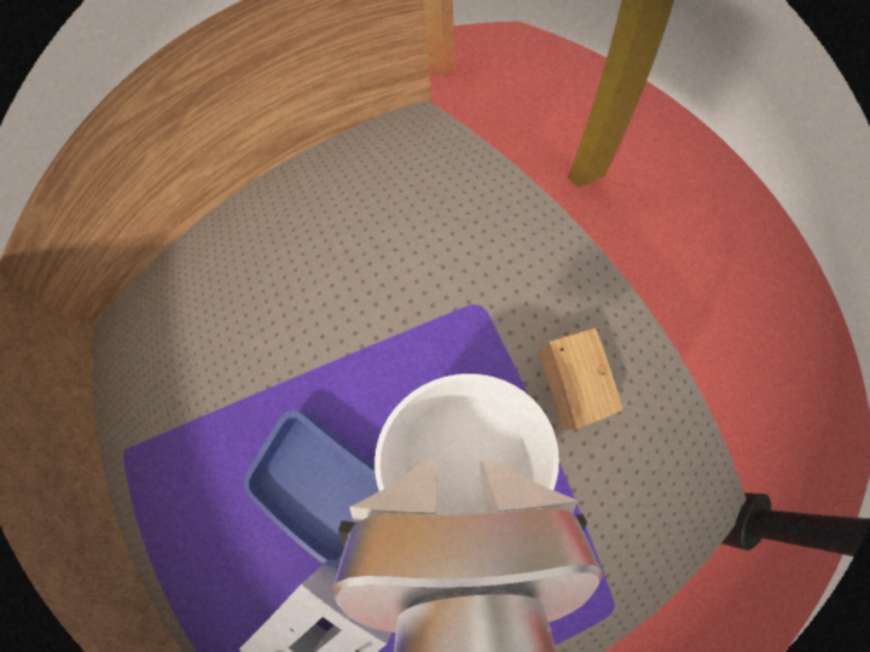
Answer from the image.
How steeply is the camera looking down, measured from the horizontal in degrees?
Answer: around 70 deg
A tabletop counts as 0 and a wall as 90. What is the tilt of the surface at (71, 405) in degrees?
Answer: around 90 deg
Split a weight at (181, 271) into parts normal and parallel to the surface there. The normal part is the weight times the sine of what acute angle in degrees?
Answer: around 90 deg
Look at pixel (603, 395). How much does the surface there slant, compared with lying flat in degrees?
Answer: around 0 deg
